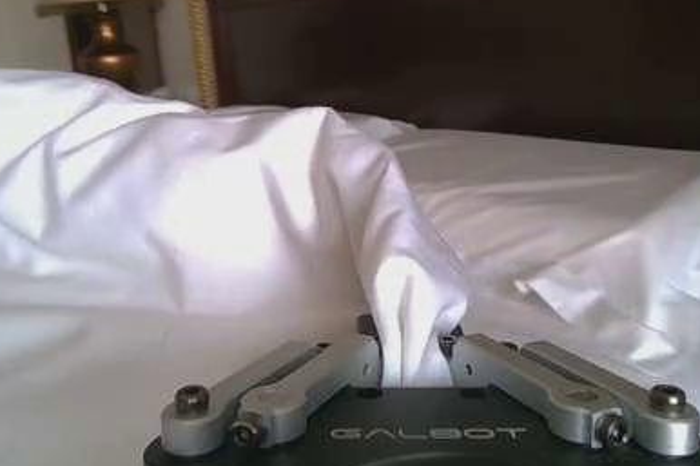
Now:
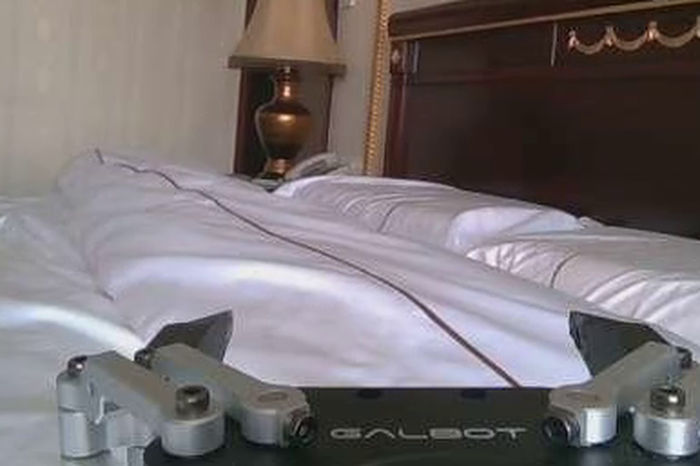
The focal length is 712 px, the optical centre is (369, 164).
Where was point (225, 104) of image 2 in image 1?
[53, 46]
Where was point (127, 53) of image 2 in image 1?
out of view
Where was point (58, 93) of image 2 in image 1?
out of view
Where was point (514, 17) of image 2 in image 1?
out of view
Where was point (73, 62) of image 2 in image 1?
out of view
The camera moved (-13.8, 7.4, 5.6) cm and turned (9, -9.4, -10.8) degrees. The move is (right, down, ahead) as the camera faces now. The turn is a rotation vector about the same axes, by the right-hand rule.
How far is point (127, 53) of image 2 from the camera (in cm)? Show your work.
In image 1: out of view, so can't triangulate
Depth by eye ≈ 351.6 cm
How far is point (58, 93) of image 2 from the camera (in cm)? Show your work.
In image 1: out of view, so can't triangulate
Depth by eye ≈ 338.9 cm
